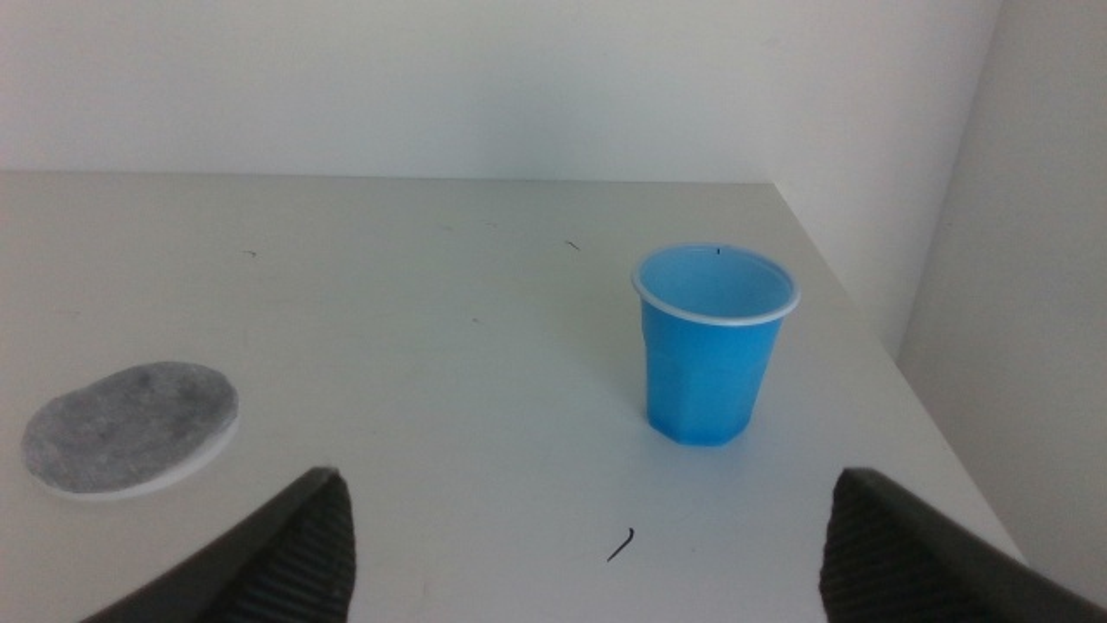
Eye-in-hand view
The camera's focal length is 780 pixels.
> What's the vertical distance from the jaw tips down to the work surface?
6.1 inches
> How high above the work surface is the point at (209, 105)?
2.3 inches
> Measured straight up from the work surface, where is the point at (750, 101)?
2.7 inches
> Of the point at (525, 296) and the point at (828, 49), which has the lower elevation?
The point at (525, 296)
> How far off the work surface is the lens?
9.6 inches
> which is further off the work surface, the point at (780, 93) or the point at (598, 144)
The point at (780, 93)
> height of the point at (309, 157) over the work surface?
0.6 inches
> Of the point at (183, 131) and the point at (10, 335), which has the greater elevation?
The point at (183, 131)
